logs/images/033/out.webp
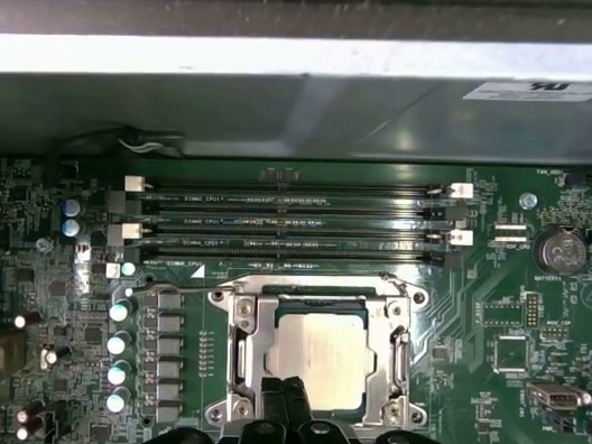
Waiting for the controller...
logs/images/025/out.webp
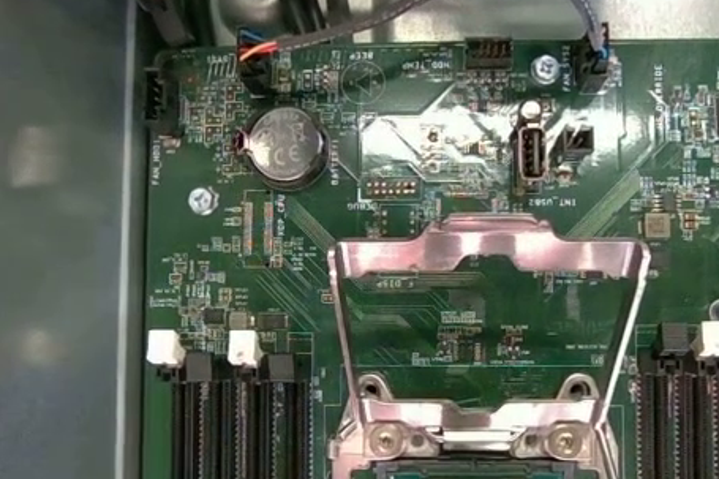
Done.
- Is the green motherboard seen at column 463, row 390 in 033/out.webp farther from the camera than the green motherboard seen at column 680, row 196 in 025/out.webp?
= yes
